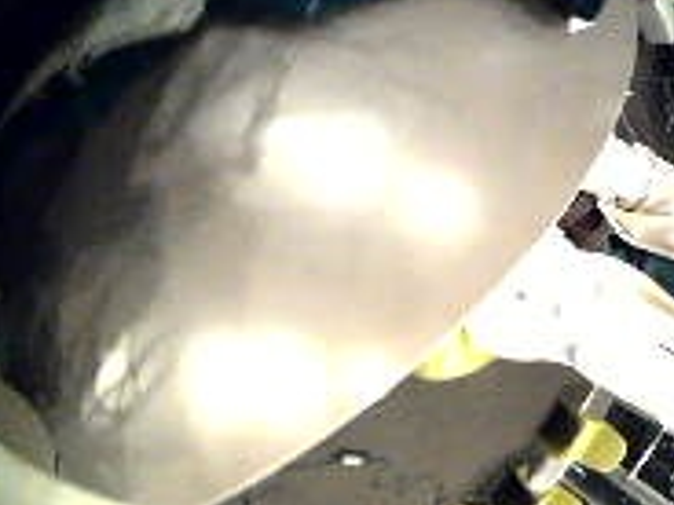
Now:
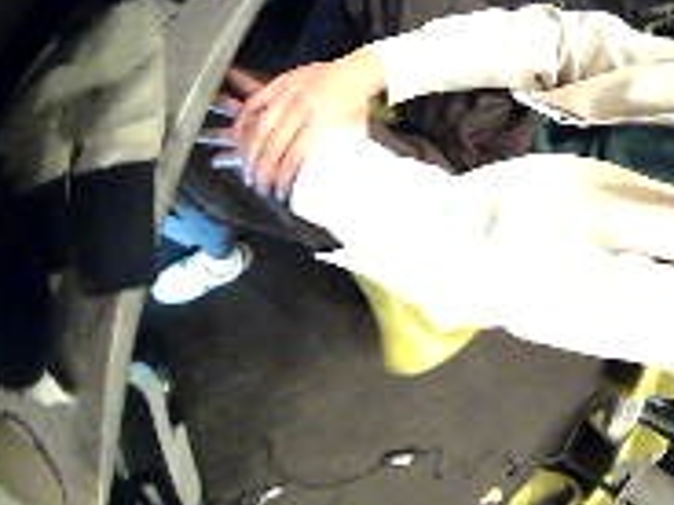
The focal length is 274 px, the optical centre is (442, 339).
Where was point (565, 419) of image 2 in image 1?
[496, 464]
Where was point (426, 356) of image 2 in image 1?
[446, 370]
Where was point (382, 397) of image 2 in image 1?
hidden
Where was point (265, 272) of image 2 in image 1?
hidden
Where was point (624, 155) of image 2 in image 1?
[653, 274]
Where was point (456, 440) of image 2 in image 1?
[401, 457]
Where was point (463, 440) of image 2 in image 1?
[409, 458]
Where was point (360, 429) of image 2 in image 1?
hidden
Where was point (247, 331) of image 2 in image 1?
hidden
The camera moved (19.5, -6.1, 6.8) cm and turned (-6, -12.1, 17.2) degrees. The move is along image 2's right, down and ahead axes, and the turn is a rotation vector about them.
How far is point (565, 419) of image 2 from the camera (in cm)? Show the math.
Match in image 1: (496, 464)
Lens distortion: too large to triangulate
Depth by eye ≈ 211.8 cm
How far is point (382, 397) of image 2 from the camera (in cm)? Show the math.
Match in image 1: hidden, so can't triangulate
Depth by eye ≈ 107.4 cm
